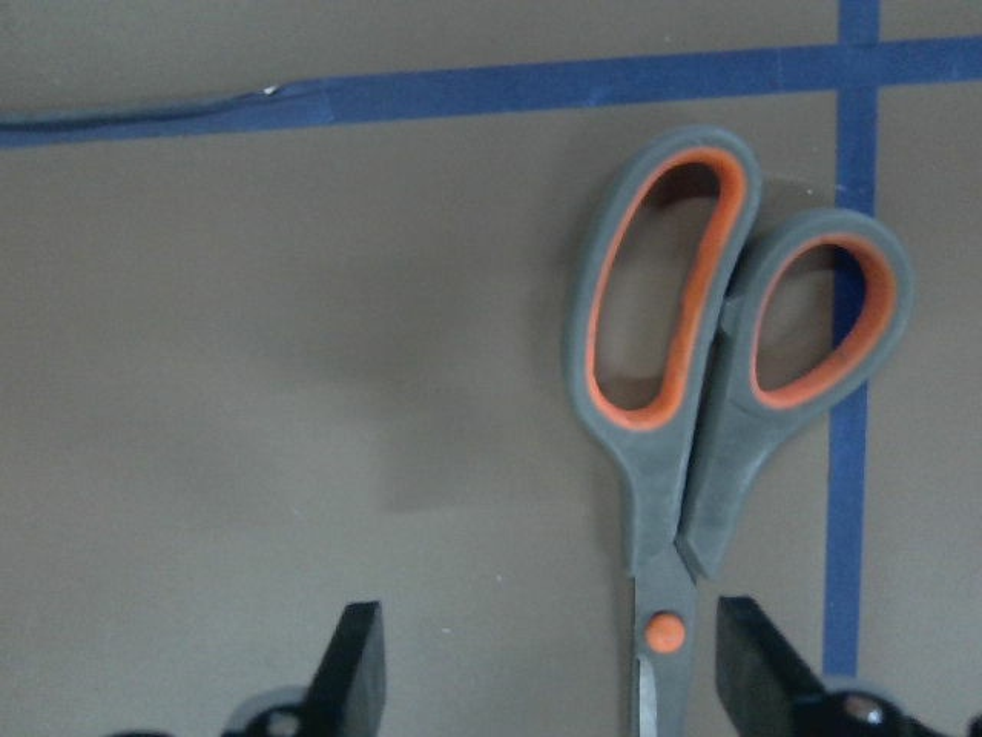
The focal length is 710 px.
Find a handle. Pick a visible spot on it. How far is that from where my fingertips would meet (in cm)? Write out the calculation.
Where the fingertips would meet: at (547, 627), depth ≈ 16.0 cm
Handle: at (649, 438), depth ≈ 16.5 cm
Ahead = object depth - fingertip depth = 16.5 - 16.0 = 0.5 cm
Right of the fingertips ≈ 2.4 cm
Down from the fingertips ≈ -4.2 cm
Distance = √(ahead² + right² + down²) = √(0.5² + 2.4² + (-4.2)²) = 4.9 cm
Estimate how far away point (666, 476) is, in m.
0.17
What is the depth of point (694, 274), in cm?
16.3
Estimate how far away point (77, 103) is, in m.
0.15
